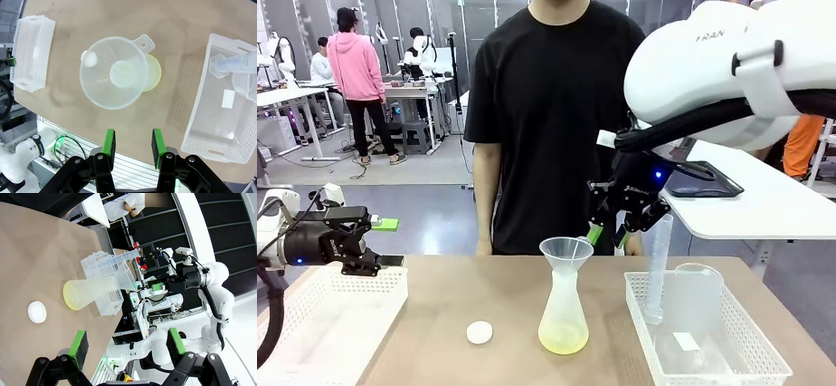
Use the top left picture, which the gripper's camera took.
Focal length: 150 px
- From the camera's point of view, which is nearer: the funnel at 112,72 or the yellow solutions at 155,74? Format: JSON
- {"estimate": "funnel"}
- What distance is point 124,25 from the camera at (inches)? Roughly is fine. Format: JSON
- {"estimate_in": 15}
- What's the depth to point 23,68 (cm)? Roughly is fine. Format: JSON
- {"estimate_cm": 55}
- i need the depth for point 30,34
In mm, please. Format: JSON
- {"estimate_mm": 510}
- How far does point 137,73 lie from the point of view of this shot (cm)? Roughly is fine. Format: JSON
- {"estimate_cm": 23}
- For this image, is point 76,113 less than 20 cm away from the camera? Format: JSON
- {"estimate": false}
